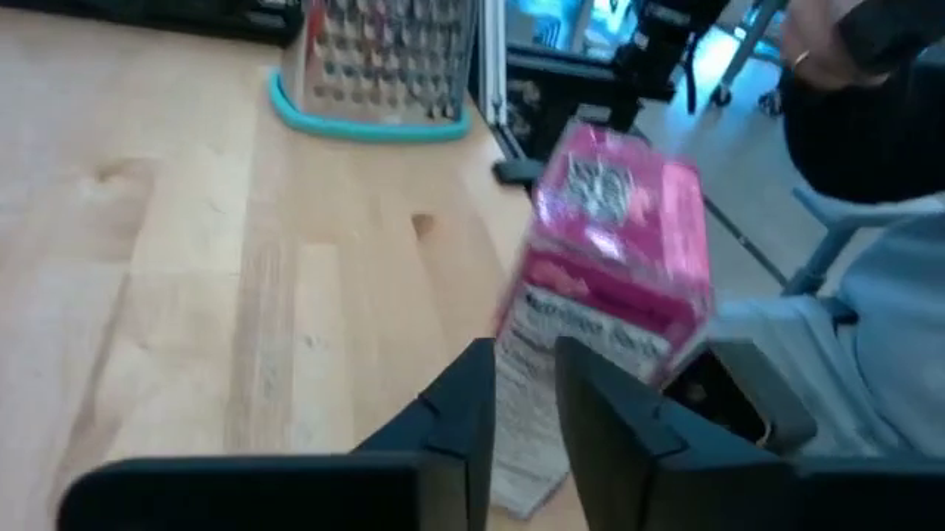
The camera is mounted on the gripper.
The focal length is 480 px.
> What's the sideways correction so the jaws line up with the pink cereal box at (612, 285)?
The horizontal offset in the image from the tool tip to the pink cereal box at (612, 285) is 20mm to the right.
